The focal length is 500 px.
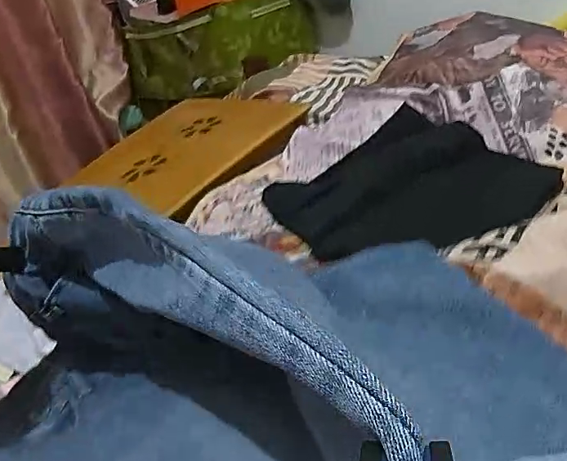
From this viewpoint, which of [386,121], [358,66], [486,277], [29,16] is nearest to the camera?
[486,277]

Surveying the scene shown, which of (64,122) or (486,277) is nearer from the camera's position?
(486,277)

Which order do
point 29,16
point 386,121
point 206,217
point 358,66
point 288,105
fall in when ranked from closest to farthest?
point 206,217, point 386,121, point 288,105, point 358,66, point 29,16

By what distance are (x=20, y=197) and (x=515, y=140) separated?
152.3 cm

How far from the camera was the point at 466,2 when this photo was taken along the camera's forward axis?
4.545 feet

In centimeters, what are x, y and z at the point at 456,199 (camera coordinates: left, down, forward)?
(-17.4, -3.5, 49.6)

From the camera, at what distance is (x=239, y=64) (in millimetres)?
1546

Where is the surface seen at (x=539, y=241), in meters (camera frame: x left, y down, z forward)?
(-0.167, 0.003, 0.304)

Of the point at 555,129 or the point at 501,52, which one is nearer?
the point at 555,129

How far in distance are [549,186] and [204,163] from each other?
1.596ft

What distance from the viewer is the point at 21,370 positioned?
2.086 feet

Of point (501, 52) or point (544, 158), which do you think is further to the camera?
point (501, 52)

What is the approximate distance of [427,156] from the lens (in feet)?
1.831

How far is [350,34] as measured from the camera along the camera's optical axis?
1.726m

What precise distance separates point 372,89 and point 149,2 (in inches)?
49.75

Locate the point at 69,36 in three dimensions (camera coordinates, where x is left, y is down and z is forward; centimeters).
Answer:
(81.2, -73.6, 165.5)

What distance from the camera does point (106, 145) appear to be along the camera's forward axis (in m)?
1.735

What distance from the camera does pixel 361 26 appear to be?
168.0 centimetres

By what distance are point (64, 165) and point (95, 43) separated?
1.564ft

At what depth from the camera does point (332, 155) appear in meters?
0.616

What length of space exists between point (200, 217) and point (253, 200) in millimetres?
62

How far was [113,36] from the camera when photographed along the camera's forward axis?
5.829 feet

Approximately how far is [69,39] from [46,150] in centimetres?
42.5
